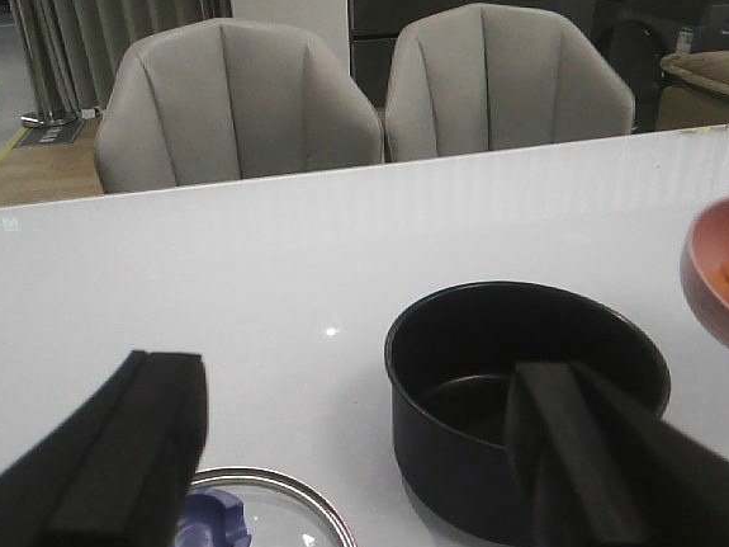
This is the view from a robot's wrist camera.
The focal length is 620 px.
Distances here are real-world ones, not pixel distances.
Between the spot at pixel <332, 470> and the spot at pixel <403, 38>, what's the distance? Roughly 37.2 inches.
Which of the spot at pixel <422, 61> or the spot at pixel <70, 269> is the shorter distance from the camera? The spot at pixel <70, 269>, by the look of it.
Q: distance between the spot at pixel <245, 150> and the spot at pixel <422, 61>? I get 14.7 inches.
